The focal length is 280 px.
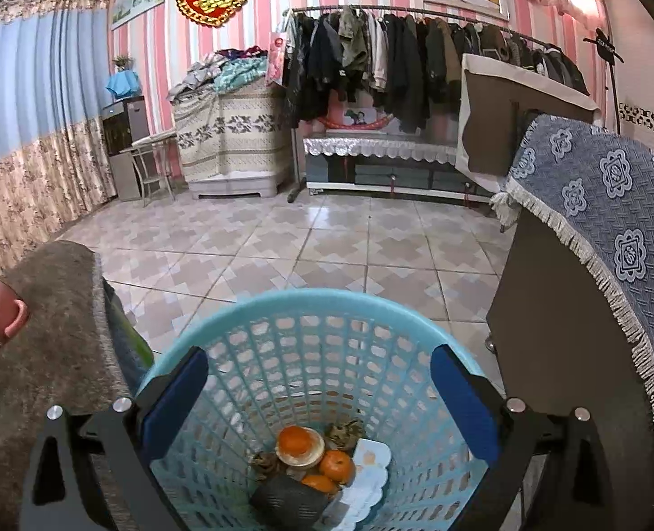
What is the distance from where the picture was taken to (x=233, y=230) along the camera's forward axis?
148.4cm

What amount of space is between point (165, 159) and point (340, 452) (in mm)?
2646

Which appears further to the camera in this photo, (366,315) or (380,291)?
(380,291)

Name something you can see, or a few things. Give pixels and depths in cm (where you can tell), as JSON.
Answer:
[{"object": "covered chest", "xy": [232, 138], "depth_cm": 164.8}, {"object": "clothes rack", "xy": [406, 62], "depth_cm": 121.6}, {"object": "blue patterned cloth", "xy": [608, 205]}, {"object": "dark pouch", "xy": [288, 500]}, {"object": "white wrapper", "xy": [361, 484], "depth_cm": 26.7}, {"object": "light blue basket", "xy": [317, 313], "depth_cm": 25.5}]

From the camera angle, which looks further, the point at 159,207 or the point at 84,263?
the point at 159,207

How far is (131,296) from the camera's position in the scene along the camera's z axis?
1.011 meters

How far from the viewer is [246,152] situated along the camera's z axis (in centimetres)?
170.1

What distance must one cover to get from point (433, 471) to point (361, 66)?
1.780m

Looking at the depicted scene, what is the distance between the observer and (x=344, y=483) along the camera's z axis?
0.272 m

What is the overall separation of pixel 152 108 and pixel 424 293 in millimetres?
2800

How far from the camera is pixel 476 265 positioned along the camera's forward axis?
1.159 metres

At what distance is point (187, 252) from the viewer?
4.304 ft

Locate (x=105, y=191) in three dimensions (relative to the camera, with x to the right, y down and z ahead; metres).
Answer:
(-2.300, -0.780, 2.129)

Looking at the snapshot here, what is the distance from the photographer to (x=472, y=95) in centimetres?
112.3

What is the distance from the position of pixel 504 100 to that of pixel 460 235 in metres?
0.846

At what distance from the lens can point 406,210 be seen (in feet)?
5.489

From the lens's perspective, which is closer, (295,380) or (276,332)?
(276,332)

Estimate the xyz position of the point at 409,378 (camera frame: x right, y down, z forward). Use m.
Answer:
(0.078, 0.106, 0.236)
